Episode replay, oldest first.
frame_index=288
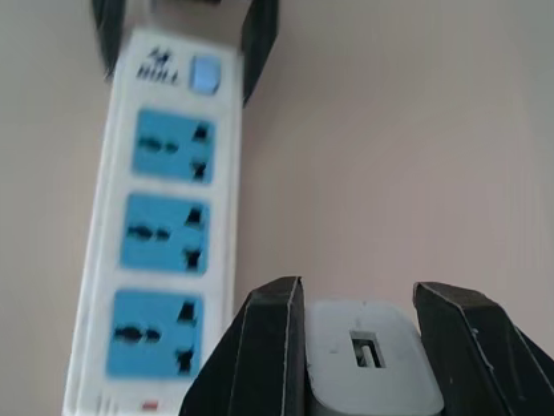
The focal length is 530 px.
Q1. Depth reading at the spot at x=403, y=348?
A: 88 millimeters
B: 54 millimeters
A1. A

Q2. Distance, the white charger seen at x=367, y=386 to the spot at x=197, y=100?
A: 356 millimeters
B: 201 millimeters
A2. B

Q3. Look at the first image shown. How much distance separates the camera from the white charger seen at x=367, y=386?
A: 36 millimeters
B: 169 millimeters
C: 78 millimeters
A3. C

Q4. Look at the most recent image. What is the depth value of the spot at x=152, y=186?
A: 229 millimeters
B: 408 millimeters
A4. A

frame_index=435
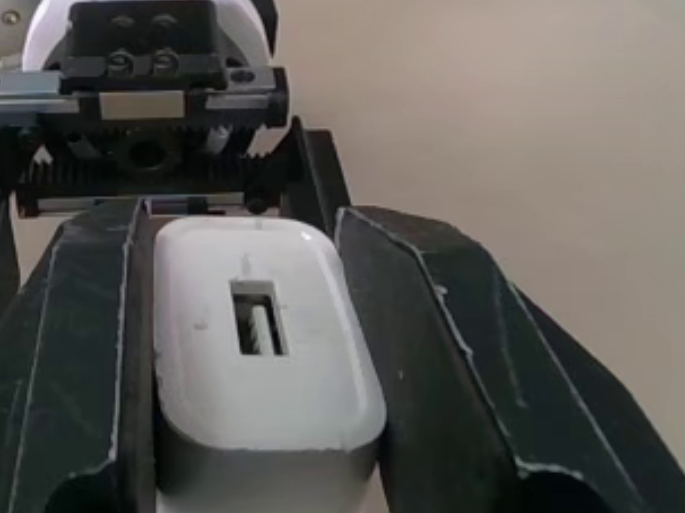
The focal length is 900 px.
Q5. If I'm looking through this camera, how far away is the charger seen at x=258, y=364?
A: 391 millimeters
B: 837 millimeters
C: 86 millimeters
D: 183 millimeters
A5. C

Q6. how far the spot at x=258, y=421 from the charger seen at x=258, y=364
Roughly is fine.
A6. 7 millimeters

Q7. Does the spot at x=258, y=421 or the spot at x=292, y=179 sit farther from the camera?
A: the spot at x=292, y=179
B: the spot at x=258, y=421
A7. A

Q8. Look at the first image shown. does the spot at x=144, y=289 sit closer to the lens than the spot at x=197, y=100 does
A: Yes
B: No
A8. A

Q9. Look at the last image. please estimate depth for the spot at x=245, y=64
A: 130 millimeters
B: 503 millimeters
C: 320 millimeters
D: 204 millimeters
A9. D

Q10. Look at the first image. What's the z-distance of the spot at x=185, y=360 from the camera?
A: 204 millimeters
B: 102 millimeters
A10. A

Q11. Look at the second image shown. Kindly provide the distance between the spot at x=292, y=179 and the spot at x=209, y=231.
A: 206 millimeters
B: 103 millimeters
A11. B

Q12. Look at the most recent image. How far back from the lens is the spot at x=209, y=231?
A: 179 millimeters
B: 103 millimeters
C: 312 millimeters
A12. B

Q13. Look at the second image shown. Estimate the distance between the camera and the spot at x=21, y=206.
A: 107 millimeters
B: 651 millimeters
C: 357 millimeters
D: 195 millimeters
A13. D

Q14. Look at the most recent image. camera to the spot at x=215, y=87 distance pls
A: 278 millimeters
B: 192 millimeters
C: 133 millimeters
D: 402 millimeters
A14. B

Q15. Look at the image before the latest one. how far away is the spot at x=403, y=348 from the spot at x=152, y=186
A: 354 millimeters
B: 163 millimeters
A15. B

